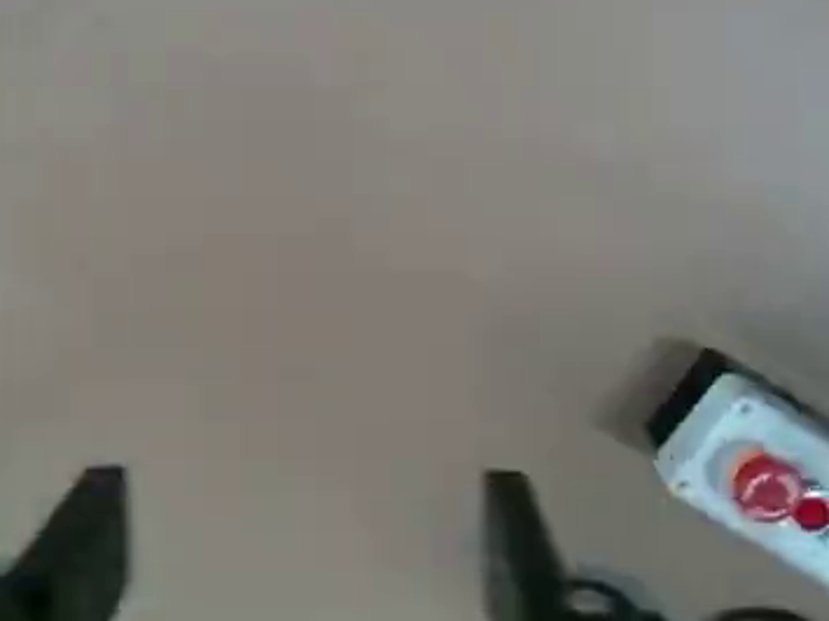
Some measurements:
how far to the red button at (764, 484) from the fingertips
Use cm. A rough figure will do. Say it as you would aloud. Forty-two centimetres.
